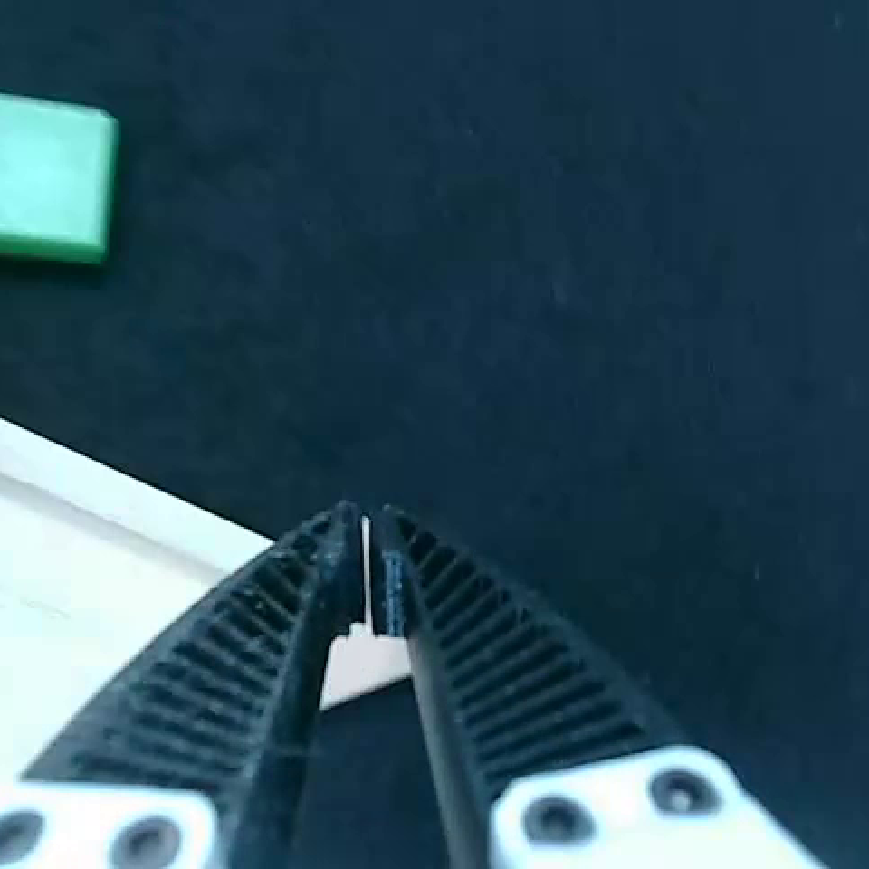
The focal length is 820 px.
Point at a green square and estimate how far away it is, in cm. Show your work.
Position in the image: (15, 172)
Endpoints: (5, 258), (31, 99)
Span in the image = sqrt((31 - 5)^2 + (258 - 99)^2) = 161 px
Actual span: about 3.7 cm
Distance from the camera = focal length * actual span / span in the image = 820 * 3.7 / 161 = 18.8 cm
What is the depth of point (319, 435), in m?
0.20
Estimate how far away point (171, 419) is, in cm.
18.5
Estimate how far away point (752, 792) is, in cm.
20.3
